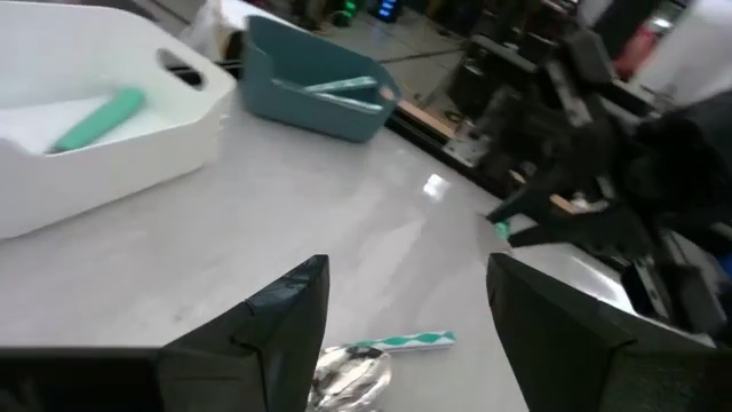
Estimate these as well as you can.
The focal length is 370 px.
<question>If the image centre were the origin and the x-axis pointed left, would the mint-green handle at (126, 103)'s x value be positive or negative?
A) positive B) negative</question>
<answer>A</answer>
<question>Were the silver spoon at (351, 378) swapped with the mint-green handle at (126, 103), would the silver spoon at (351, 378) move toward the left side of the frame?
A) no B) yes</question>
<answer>B</answer>
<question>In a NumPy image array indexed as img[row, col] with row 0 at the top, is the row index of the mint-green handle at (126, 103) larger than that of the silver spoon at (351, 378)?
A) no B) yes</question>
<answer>A</answer>
